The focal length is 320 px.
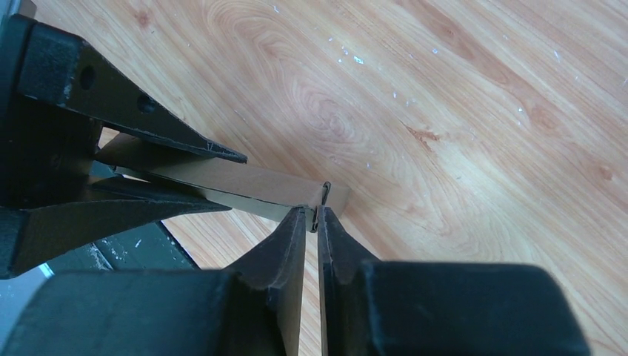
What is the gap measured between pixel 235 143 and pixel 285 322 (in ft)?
0.682

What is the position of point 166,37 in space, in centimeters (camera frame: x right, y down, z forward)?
(-12.6, -12.1, 27.5)

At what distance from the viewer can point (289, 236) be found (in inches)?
4.07

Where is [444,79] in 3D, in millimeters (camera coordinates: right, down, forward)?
(93, -67, 221)

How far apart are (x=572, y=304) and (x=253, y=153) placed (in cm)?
24.3

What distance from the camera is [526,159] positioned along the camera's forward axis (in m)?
0.209

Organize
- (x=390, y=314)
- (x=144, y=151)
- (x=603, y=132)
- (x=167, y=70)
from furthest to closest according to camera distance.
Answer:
(x=167, y=70) → (x=603, y=132) → (x=144, y=151) → (x=390, y=314)

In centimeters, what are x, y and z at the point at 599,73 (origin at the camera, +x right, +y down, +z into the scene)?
(18.2, -6.5, 19.8)

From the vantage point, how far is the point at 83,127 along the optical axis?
0.141m

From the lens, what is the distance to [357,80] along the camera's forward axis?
23.5cm

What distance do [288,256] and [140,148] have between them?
131 mm

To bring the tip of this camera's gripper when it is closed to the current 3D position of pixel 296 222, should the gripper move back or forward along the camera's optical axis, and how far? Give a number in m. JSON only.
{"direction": "back", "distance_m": 0.029}

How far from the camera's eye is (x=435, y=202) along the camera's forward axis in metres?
0.223

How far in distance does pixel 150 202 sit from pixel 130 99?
47 millimetres

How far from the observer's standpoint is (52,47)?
8.8 centimetres

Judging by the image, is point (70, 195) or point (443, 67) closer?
point (70, 195)

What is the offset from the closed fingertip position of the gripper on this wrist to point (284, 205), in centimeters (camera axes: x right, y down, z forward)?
(-0.7, -0.4, 0.2)

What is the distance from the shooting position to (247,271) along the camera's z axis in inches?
2.94

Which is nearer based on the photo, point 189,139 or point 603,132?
point 189,139

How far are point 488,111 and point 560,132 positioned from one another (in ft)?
0.148

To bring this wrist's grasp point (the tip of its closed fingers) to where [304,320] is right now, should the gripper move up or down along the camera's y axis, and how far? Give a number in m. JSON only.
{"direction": "down", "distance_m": 0.094}

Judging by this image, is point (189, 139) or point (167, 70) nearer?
point (189, 139)

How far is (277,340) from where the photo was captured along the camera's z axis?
0.063m

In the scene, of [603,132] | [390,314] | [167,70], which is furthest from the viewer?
[167,70]

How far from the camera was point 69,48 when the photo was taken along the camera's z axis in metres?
0.090

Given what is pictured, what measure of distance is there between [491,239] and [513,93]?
9.9cm

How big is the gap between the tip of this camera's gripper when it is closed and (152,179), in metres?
0.082
